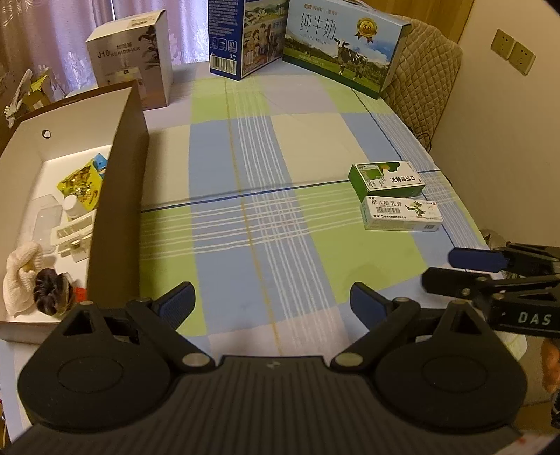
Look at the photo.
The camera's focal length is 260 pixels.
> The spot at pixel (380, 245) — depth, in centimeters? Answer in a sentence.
The z-distance from the camera to the spot at pixel (380, 245) is 32.5 centimeters.
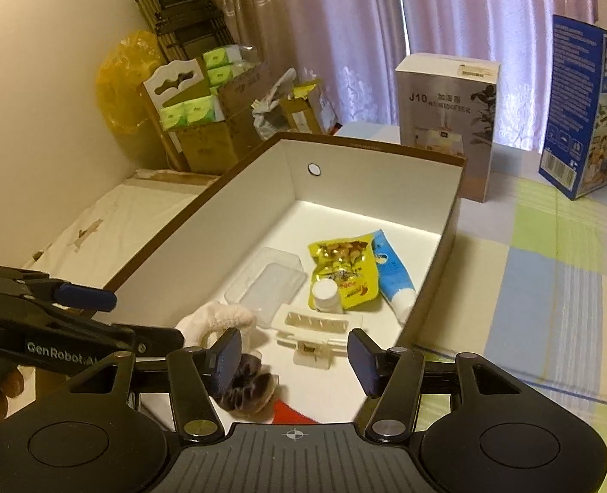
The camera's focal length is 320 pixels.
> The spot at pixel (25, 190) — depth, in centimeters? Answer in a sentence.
The z-distance from the camera to the spot at pixel (25, 190) is 100.1 centimeters.
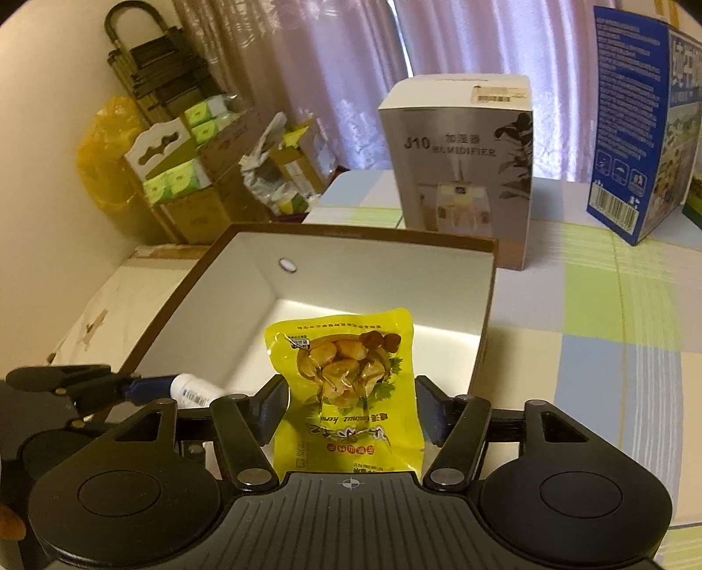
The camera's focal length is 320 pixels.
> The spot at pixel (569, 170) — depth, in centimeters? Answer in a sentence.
The z-distance from the camera to the spot at pixel (569, 170) is 103.9 centimeters.
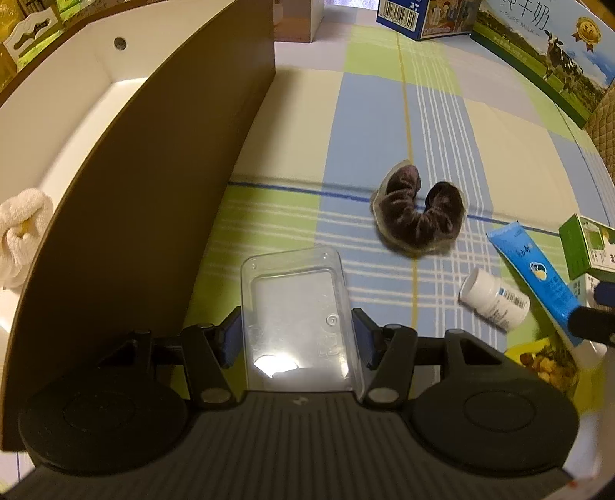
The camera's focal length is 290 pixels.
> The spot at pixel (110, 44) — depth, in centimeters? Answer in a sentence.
The z-distance from the camera to the spot at pixel (110, 44) is 22.8 centimeters.
